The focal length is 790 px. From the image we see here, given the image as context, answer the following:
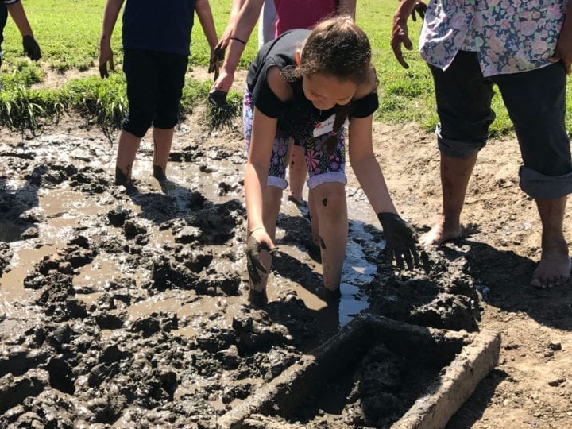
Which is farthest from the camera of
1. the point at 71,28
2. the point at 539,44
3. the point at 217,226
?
the point at 71,28

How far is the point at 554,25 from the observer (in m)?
3.93

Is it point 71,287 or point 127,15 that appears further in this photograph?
point 127,15

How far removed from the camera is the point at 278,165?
422cm

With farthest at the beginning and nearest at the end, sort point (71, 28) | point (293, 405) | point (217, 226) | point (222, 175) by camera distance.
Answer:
point (71, 28) → point (222, 175) → point (217, 226) → point (293, 405)

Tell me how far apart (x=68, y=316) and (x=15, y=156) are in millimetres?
2875

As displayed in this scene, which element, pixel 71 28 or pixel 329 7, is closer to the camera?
pixel 329 7

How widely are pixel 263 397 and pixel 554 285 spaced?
1.96 metres

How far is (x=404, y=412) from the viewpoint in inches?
125

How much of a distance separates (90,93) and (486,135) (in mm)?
4063

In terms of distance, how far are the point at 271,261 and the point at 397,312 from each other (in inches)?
36.2

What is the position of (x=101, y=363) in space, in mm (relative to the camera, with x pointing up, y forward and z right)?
(-670, 3546, -831)

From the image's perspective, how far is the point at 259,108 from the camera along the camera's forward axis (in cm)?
373

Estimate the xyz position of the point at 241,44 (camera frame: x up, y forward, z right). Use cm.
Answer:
(98, 451, -25)

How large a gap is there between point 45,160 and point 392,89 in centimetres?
328

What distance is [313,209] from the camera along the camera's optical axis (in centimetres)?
463

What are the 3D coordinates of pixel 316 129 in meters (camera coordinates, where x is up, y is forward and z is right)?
(0.42, 3.91, 0.15)

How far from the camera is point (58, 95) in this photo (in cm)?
726

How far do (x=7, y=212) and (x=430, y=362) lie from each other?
3140mm

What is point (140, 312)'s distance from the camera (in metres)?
4.11

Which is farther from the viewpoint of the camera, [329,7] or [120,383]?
[329,7]

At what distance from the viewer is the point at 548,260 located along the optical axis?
432 centimetres

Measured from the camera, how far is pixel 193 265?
4.59 meters
